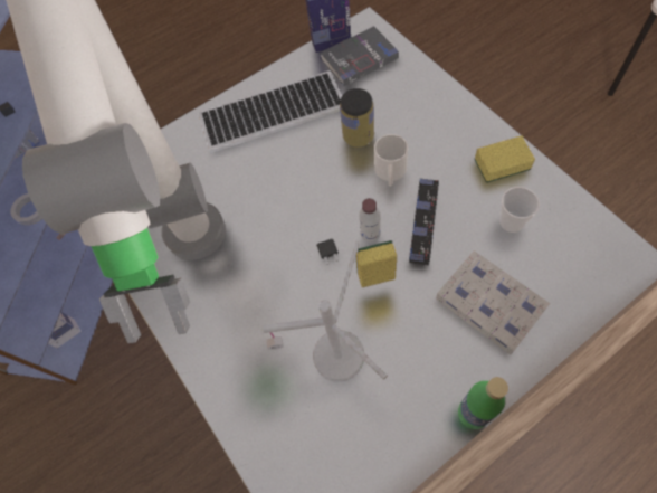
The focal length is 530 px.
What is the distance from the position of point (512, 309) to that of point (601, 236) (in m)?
0.282

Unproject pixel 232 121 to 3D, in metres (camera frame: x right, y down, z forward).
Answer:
(-0.237, -0.312, 1.328)

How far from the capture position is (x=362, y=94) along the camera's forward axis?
46.79 inches

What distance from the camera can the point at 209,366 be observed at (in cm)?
106.9

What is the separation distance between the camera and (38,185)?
23.23 inches

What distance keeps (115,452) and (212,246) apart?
1.041 meters

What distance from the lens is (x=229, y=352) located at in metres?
1.077

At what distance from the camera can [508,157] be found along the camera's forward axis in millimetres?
1178

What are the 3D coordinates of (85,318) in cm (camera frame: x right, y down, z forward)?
(-91.1, 27.0, 201.7)

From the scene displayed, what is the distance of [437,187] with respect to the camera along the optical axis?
1162mm

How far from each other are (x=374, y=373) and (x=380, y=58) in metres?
0.816

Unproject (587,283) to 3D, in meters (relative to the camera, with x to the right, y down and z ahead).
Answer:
(0.536, 0.077, 1.071)

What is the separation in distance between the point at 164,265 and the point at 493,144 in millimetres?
789

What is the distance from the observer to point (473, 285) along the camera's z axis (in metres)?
1.058

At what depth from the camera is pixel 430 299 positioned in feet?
3.569

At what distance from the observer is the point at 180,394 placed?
1.860m

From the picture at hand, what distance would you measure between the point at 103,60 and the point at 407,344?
727 mm

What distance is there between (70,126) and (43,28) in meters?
0.125
